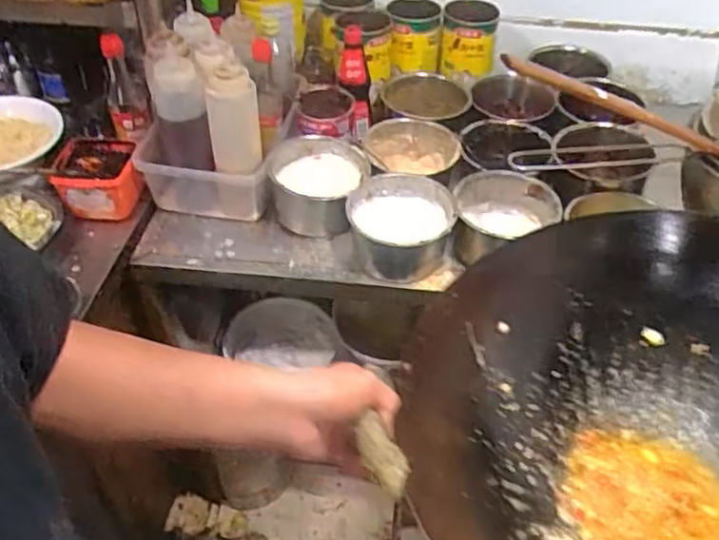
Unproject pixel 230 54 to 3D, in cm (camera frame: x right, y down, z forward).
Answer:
(-18.7, -31.3, 99.5)

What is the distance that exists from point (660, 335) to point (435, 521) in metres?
0.369

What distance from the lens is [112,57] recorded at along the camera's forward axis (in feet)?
3.391

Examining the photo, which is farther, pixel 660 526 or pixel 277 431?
pixel 660 526

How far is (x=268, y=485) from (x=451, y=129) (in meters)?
0.909

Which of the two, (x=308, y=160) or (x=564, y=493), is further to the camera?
(x=308, y=160)

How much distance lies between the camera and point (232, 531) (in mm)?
1576

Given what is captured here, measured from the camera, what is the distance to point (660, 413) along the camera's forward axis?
29.41 inches

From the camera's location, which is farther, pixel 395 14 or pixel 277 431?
pixel 395 14

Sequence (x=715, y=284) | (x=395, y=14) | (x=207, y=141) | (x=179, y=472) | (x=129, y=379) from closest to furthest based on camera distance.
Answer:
(x=129, y=379) → (x=715, y=284) → (x=207, y=141) → (x=395, y=14) → (x=179, y=472)

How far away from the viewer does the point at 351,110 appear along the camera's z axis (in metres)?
1.144

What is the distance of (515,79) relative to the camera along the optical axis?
124.9 cm

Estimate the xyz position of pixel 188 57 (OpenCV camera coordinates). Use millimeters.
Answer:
(-251, -312, 1007)

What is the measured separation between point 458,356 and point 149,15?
751mm

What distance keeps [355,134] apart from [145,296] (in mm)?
436

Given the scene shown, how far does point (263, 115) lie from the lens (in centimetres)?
109.2

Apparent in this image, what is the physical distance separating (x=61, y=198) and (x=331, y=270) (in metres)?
0.432

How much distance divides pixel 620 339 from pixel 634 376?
4.4cm

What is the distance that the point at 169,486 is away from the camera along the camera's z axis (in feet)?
5.361

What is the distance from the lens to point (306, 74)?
1287 millimetres

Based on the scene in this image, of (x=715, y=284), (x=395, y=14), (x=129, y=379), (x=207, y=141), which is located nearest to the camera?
(x=129, y=379)

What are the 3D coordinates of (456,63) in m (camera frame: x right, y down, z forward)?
(0.180, -0.382, 1.268)

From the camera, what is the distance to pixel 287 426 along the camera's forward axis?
1.801ft
